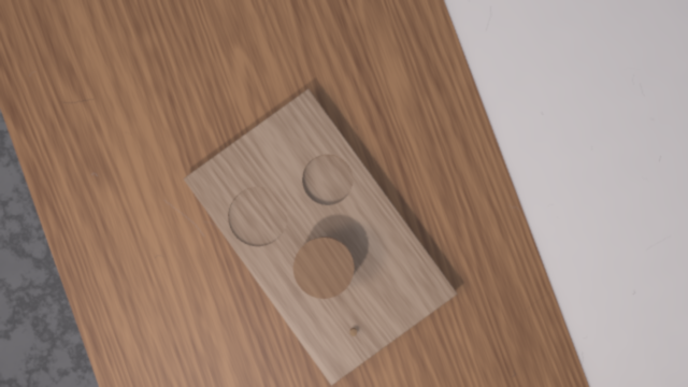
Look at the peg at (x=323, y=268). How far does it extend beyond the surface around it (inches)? 1.3in
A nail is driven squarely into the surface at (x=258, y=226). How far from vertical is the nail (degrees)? 0°
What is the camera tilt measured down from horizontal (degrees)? 88°
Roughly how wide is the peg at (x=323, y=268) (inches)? 1.7in
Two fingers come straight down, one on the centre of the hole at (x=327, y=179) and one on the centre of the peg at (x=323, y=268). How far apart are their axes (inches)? 2.5in
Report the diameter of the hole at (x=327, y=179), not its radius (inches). 1.5in
